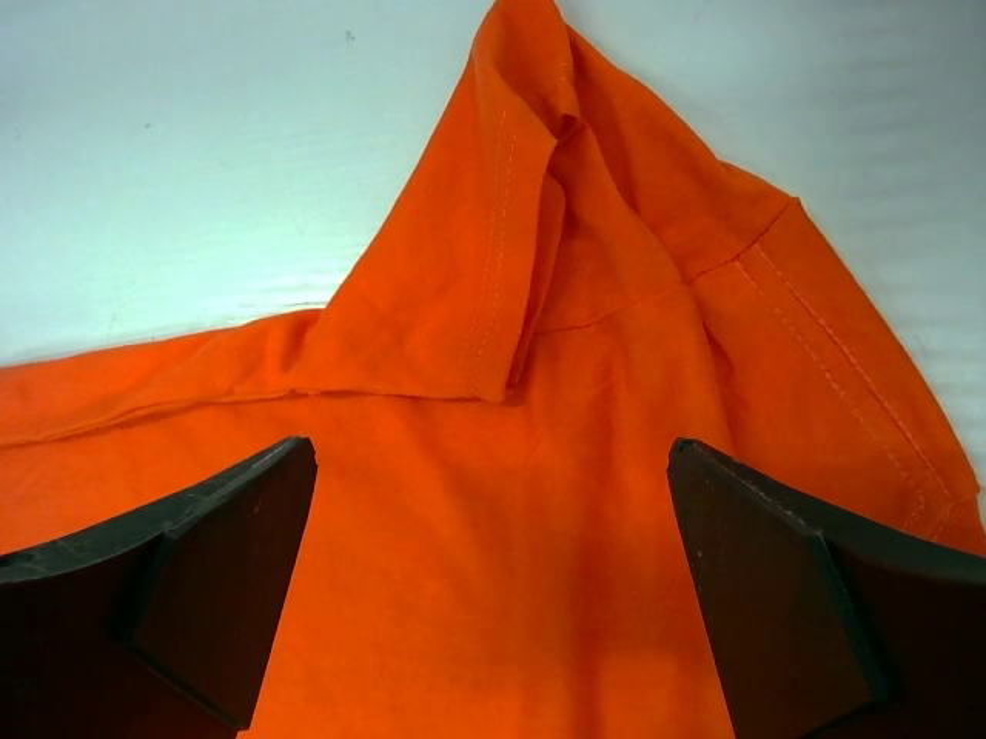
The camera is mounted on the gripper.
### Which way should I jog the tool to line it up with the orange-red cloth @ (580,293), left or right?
Right

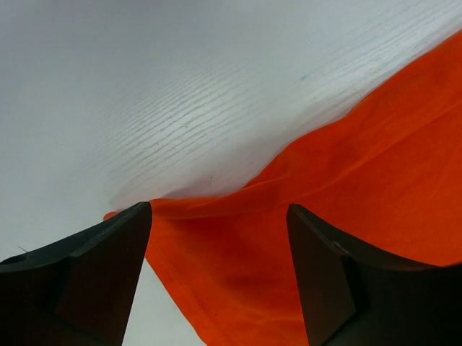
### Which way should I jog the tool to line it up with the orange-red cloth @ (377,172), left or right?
Right

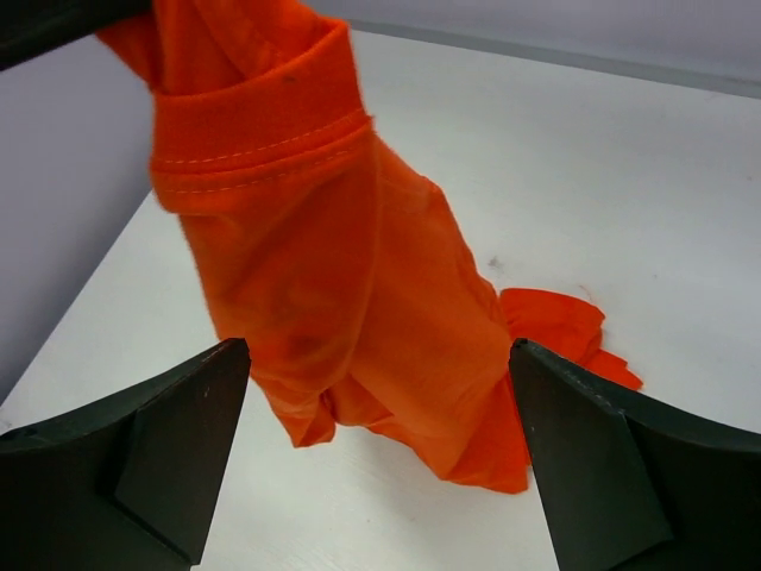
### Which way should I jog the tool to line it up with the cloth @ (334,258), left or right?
Left

